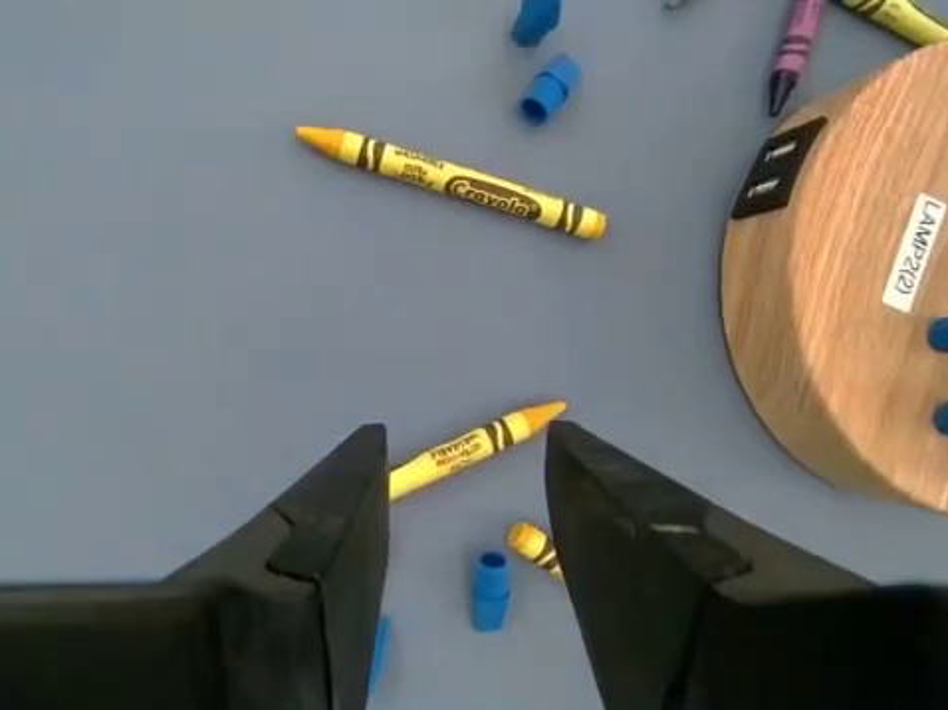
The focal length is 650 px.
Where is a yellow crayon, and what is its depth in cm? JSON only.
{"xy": [363, 151], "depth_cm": 18.1}
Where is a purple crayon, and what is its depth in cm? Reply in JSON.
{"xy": [788, 58], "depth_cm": 20.0}
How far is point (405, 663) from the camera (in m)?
0.188
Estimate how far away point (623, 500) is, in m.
0.078
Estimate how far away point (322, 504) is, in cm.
7.7
